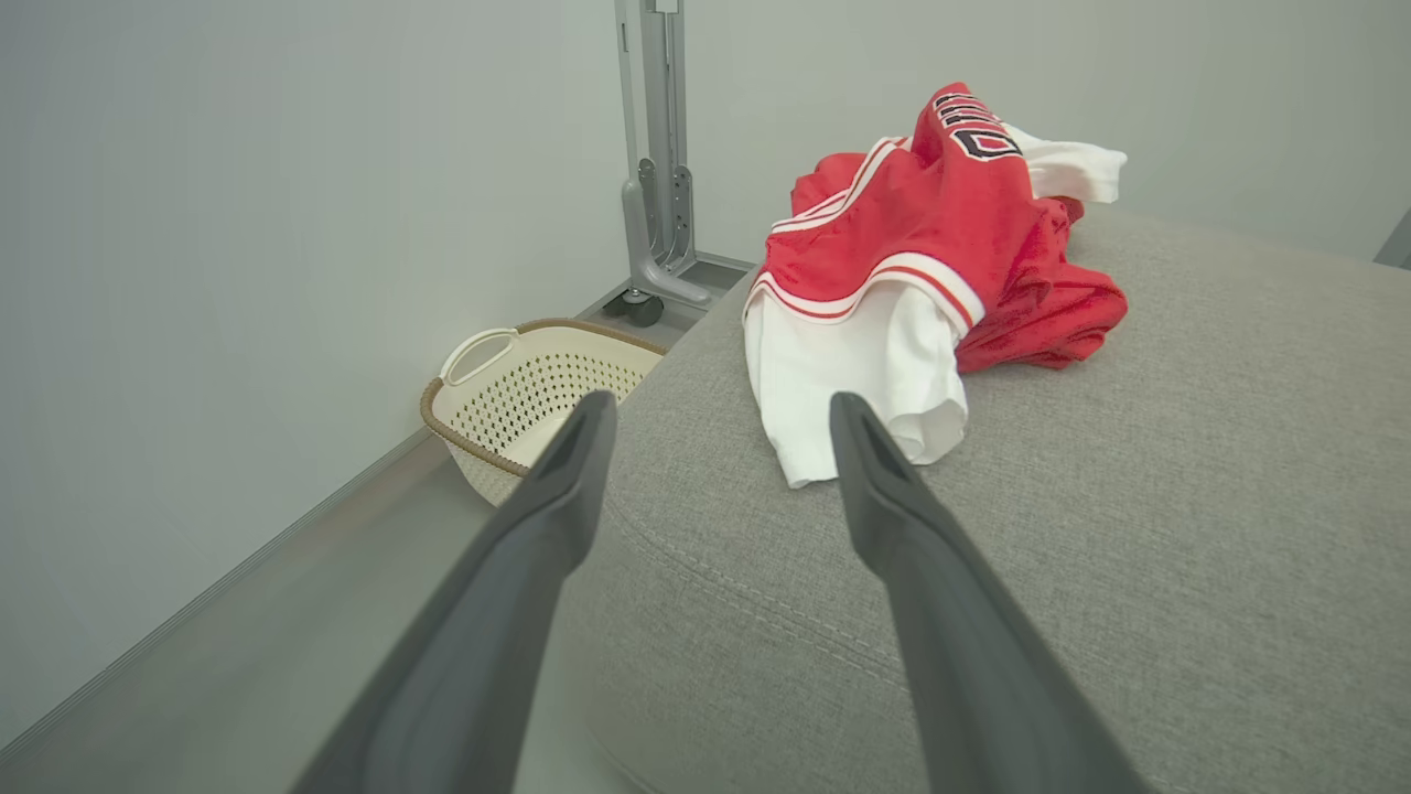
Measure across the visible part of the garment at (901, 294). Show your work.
Real size ~ 15.8 cm
Edges: (755, 395), (1043, 197)
Apparent size = sqrt((1043 - 755)**2 + (395 - 197)**2) = 349 px
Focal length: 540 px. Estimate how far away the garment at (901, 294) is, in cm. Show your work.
Distance = focal length * real size / apparent size = 540 * 15.8 / 349 = 24.4 cm
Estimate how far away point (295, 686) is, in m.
0.488
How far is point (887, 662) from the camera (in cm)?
19.8
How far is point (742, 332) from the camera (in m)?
0.333
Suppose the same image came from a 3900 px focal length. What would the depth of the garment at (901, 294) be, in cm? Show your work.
Distance = focal length * real size / apparent size = 3900 * 15.8 / 349 = 176.6 cm
